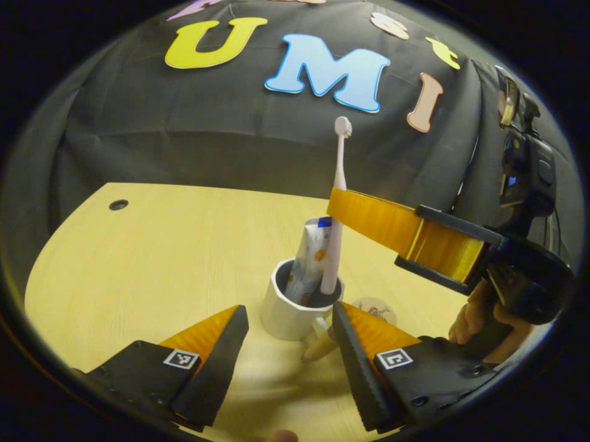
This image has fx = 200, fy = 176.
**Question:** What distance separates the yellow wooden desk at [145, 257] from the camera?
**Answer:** I'd estimate 0.309 m.

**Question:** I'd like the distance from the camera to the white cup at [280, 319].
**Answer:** That's 0.218 m.

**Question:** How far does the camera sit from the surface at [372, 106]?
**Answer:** It's about 0.557 m away.

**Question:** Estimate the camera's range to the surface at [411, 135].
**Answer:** 0.636 m, roughly.

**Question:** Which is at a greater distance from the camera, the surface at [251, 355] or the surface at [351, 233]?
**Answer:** The surface at [351, 233].

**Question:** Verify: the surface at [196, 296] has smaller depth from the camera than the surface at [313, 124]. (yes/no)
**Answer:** yes

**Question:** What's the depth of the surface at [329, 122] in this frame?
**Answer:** The surface at [329, 122] sits about 0.584 m away.

